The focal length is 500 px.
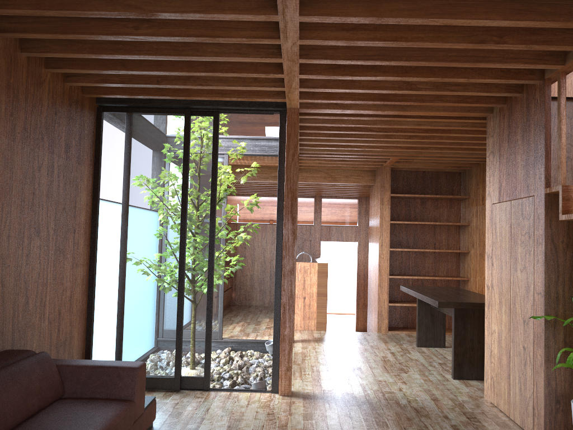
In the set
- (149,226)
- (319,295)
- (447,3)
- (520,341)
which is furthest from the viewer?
(319,295)

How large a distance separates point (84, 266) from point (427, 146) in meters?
3.64

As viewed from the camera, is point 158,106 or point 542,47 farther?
point 158,106

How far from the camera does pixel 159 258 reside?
4009mm

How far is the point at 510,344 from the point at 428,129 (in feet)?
7.10

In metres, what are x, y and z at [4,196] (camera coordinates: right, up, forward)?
(-1.65, 0.12, 2.83)

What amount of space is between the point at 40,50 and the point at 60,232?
1237 mm

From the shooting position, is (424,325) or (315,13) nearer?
(315,13)

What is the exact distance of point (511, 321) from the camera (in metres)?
3.55

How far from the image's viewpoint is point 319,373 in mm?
4605

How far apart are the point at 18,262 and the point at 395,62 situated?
2555 mm

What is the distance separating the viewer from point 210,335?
13.1ft

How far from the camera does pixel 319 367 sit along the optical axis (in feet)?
15.9

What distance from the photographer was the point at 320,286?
6.88m

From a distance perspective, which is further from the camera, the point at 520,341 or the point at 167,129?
the point at 167,129

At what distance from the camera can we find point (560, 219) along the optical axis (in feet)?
9.57

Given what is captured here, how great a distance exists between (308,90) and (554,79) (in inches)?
63.3

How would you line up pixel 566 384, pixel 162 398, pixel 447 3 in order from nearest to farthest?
pixel 447 3
pixel 566 384
pixel 162 398

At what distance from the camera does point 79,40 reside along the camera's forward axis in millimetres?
2957

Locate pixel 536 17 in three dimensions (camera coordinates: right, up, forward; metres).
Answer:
(1.16, 0.96, 2.37)

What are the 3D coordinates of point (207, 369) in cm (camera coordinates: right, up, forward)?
(-70, -122, 399)

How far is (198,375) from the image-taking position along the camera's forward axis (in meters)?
4.01

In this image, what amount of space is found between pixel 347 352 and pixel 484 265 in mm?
2175
